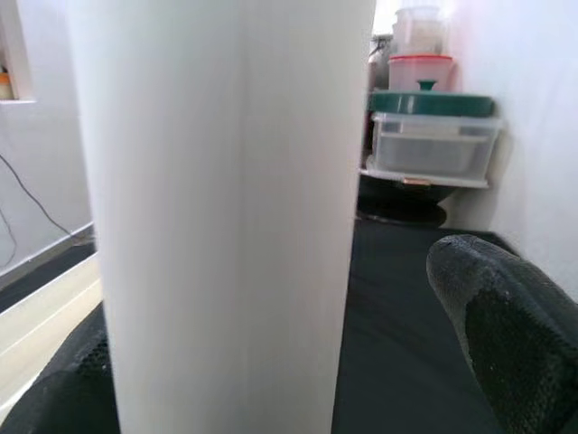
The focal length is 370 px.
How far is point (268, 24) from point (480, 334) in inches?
2.70

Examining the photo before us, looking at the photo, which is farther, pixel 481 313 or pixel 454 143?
pixel 454 143

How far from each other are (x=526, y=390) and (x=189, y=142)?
6.8 cm

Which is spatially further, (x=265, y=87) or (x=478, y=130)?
(x=478, y=130)

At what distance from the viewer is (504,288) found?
69 millimetres

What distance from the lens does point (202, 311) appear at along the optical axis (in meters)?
0.054

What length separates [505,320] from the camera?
2.64 inches

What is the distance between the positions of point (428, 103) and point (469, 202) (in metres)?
0.271

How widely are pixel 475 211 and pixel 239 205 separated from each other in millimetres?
959

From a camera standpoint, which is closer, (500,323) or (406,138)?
(500,323)

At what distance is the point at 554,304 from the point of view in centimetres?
6.3

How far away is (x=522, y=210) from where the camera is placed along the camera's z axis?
71.3 cm

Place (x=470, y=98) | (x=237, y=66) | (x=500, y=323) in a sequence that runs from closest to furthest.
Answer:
1. (x=237, y=66)
2. (x=500, y=323)
3. (x=470, y=98)

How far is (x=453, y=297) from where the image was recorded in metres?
0.085

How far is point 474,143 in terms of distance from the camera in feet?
2.851

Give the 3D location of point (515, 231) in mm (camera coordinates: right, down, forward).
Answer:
(451, 40, 730)

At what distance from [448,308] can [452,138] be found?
0.883m

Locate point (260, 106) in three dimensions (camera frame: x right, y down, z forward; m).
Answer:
(-0.004, -0.014, 0.049)

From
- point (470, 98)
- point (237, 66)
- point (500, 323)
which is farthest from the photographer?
point (470, 98)

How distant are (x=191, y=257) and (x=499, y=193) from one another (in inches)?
34.59

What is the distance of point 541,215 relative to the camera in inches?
25.79

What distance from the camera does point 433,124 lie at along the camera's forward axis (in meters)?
0.870

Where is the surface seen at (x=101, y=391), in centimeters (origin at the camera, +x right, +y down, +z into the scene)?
(-3.1, 3.0, 6.1)
